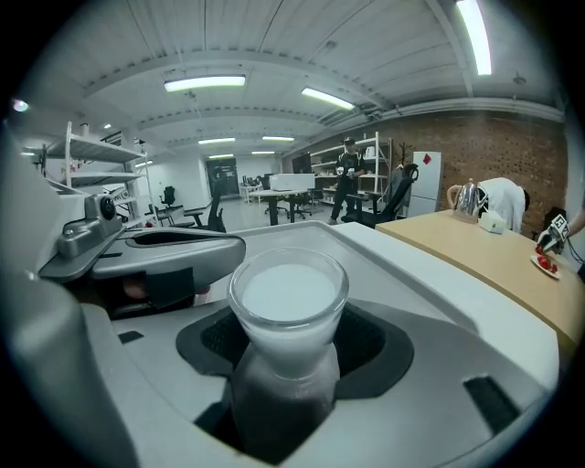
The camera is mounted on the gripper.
Seen from the camera, the cup located at (x=288, y=297) lies at a depth of 8 cm.
The z-distance from the camera to the point at (x=260, y=219) is 338 cm.
In this image, the depth of the point at (x=270, y=168) is roughly 579 cm.
The photo places the point at (x=200, y=233) at a depth of 12 cm.
In the real scene, the point at (x=200, y=233) and the cup located at (x=288, y=297) are separated by 10 cm, point to point.
Going straight from the point at (x=260, y=219) to the point at (x=270, y=168) covers 347 cm.
The range from the camera to the point at (x=235, y=186) is 587 cm.
